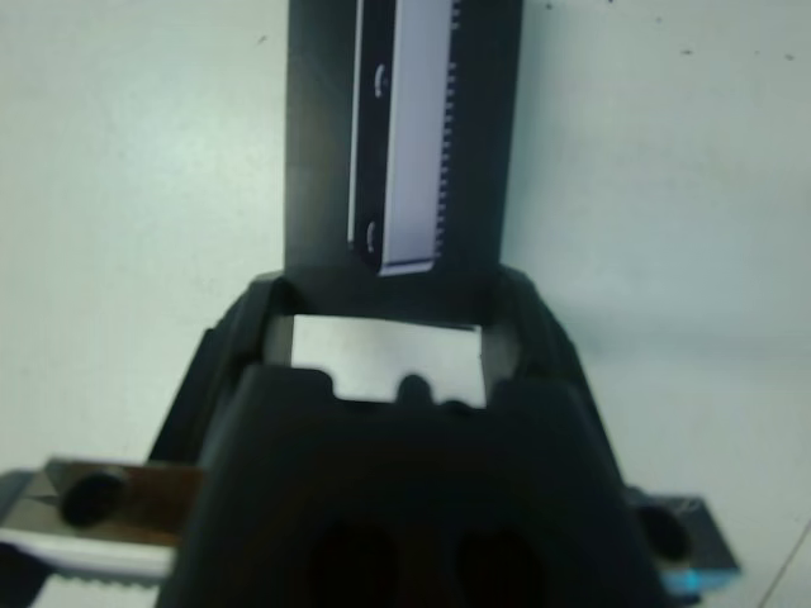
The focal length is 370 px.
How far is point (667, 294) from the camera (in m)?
0.134
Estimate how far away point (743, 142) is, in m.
0.124
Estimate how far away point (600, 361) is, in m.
0.140
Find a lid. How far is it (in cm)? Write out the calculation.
Pixel: (412, 141)
Endpoints: (286, 156), (507, 162)
Span in the image = sqrt((507 - 286)^2 + (162 - 156)^2) = 221 px
Real span: about 5.7 cm
Distance = focal length * real span / span in the image = 370 * 5.7 / 221 = 9.5 cm
